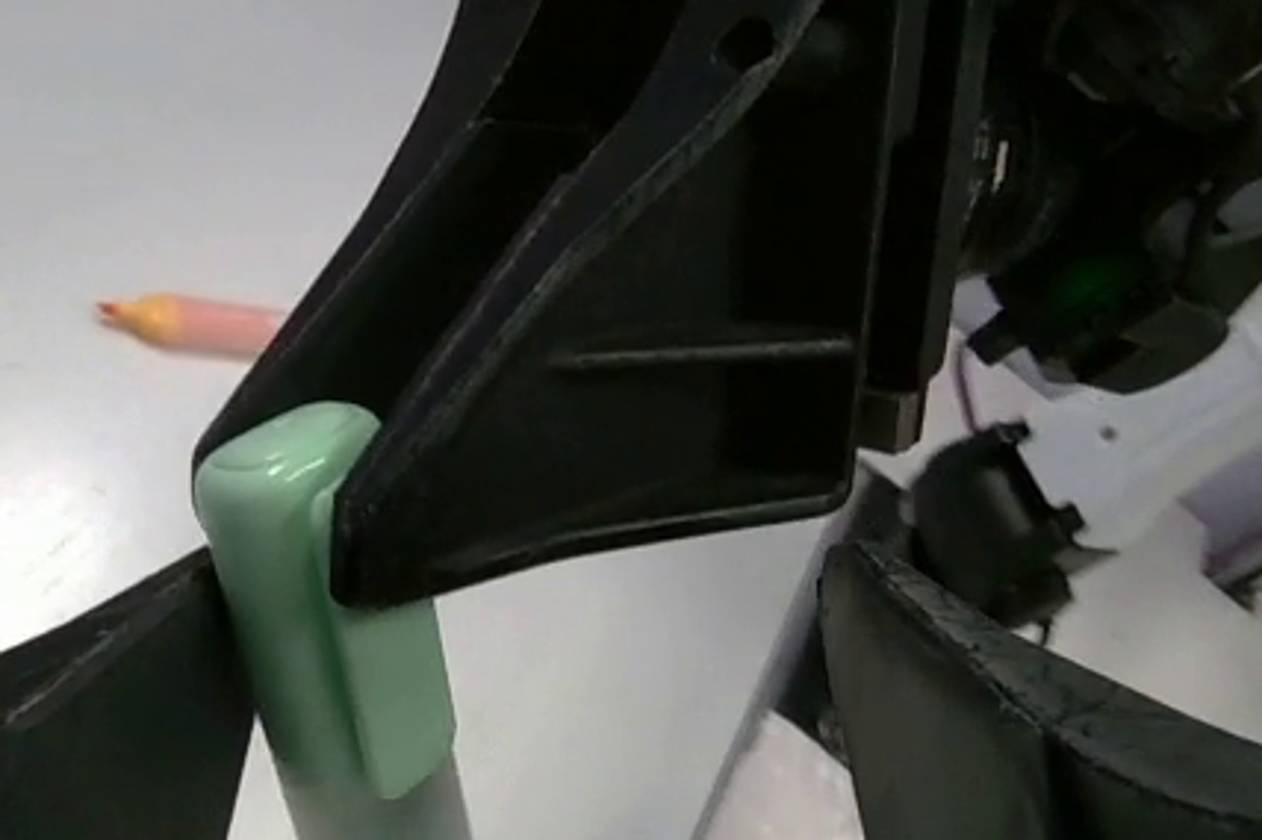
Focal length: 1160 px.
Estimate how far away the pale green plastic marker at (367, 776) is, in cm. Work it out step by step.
True size ≈ 2.1 cm
Edges: (284, 801), (451, 751)
Apparent size = √((451 − 284)² + (801 − 751)²) = 174 px
Depth = focal length × true size / apparent size = 1160 × 2.1 / 174 = 14.0 cm
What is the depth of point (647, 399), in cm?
15.0
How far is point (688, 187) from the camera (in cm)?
14.8
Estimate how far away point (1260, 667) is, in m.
0.78
